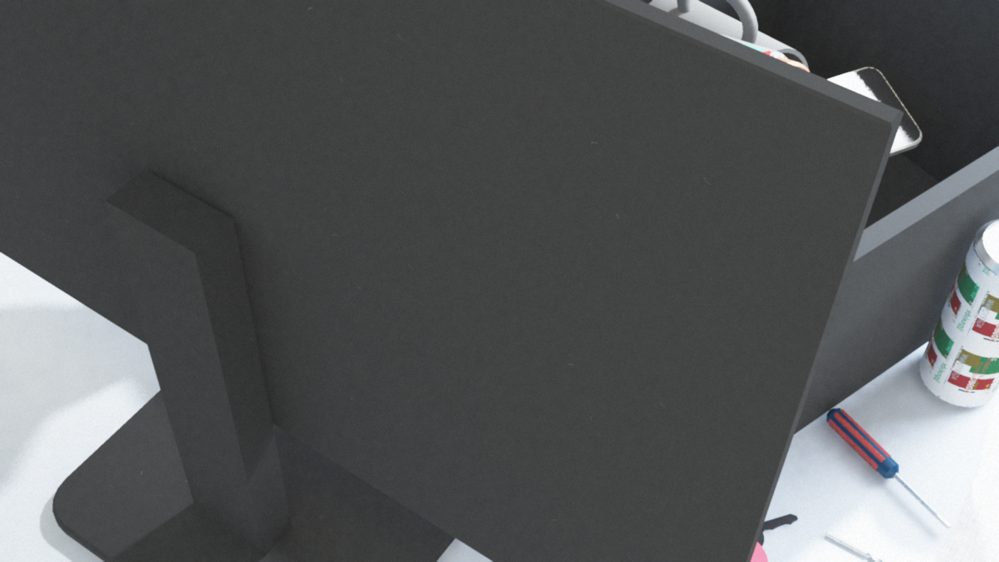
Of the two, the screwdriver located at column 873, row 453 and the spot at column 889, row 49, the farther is the spot at column 889, row 49.
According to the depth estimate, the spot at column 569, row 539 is 598mm from the camera.
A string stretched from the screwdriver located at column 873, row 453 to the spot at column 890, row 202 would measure 241mm.
